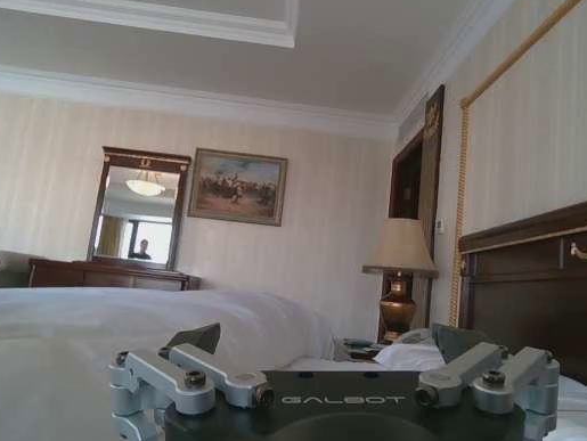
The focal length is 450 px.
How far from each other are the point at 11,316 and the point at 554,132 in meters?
1.709

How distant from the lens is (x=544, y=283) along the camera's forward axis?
1.464m

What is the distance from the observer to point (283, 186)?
3918mm

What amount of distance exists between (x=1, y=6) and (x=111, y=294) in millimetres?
2944

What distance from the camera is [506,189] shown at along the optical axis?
1.878 metres

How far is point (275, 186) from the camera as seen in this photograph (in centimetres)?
391.5

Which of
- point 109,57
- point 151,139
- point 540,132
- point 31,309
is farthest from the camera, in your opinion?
point 151,139

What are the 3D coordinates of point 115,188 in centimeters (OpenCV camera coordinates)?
(-150.2, -27.0, 381.0)

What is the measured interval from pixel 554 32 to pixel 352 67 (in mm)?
1757

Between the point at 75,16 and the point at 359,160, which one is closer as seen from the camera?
the point at 75,16

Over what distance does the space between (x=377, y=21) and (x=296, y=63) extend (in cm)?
76.5

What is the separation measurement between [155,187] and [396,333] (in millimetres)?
2391

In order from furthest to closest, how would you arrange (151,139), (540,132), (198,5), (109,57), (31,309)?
(151,139) → (109,57) → (198,5) → (540,132) → (31,309)

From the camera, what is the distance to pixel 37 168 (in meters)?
3.844

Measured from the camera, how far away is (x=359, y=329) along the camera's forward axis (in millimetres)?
3753

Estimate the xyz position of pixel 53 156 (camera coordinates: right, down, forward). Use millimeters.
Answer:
(-2059, -547, 3867)

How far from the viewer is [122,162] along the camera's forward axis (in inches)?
151.49

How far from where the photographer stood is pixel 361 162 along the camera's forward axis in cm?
399.0

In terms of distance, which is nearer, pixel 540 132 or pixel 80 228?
pixel 540 132

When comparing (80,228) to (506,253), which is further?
(80,228)

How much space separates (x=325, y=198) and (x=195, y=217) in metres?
1.132

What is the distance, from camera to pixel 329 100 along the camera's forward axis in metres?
3.858

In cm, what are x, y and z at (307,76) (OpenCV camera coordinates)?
(10.7, -111.9, 349.2)
